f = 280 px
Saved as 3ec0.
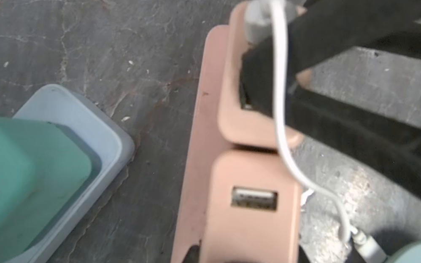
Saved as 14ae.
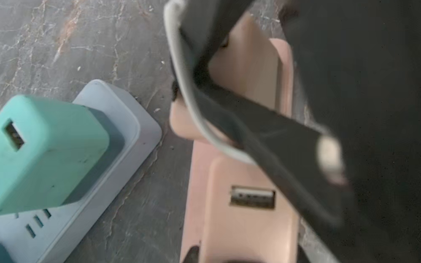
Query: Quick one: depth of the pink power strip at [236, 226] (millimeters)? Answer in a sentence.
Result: In this image, the depth of the pink power strip at [236, 226] is roughly 76 mm.
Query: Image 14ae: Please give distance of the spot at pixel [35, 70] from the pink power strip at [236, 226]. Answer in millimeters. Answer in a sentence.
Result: The spot at pixel [35, 70] and the pink power strip at [236, 226] are 200 mm apart.
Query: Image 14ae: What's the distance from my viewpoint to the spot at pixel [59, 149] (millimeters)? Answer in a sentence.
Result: Relative to the camera, the spot at pixel [59, 149] sits at a depth of 117 mm.
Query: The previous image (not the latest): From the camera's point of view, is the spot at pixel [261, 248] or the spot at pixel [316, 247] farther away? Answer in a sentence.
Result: Out of the spot at pixel [316, 247] and the spot at pixel [261, 248], the one further from the camera is the spot at pixel [316, 247].
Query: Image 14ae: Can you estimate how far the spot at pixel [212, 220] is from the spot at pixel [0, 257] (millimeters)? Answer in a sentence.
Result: The straight-line distance between the spot at pixel [0, 257] and the spot at pixel [212, 220] is 142 mm.
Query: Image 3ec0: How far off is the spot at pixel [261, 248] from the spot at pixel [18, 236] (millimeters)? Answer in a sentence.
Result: The estimated distance from the spot at pixel [261, 248] to the spot at pixel [18, 236] is 75 mm.
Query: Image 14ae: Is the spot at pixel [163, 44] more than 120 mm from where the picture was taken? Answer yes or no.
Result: Yes.
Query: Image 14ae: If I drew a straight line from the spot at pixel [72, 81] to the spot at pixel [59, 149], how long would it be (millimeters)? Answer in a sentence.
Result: A straight line from the spot at pixel [72, 81] to the spot at pixel [59, 149] would be 100 mm long.
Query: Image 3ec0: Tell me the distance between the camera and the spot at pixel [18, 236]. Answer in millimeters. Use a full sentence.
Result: The distance between the camera and the spot at pixel [18, 236] comes out to 99 mm.
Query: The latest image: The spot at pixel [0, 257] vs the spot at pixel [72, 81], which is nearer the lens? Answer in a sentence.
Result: The spot at pixel [0, 257] and the spot at pixel [72, 81] differ in depth, and the closer of them is the spot at pixel [0, 257].
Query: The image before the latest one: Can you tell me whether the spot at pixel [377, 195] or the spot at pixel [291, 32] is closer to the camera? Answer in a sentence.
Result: Between the spot at pixel [377, 195] and the spot at pixel [291, 32], the one closer to the camera is the spot at pixel [291, 32].
